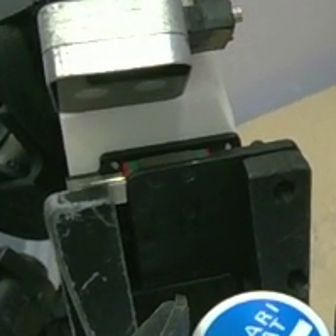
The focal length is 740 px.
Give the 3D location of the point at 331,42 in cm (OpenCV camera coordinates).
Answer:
(18.2, -13.9, 79.4)

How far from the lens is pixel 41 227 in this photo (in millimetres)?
375

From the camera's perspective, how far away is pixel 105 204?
0.778ft

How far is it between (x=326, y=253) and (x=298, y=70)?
0.259 meters

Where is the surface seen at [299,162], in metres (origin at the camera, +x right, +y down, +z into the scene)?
(0.045, -0.002, 0.246)

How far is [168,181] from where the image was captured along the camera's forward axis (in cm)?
24.9

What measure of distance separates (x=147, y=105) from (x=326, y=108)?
21.78 inches

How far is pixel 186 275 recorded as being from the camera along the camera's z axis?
0.880ft

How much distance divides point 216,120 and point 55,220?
0.211 feet

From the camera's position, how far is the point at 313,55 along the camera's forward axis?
2.629 feet

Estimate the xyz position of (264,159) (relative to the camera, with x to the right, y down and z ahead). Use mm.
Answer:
(33, -3, 248)

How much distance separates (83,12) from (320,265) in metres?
0.457

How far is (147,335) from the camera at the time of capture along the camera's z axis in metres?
0.113

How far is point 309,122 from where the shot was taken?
0.768 meters

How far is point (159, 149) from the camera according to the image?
25.5 centimetres

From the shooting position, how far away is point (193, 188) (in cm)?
25.2
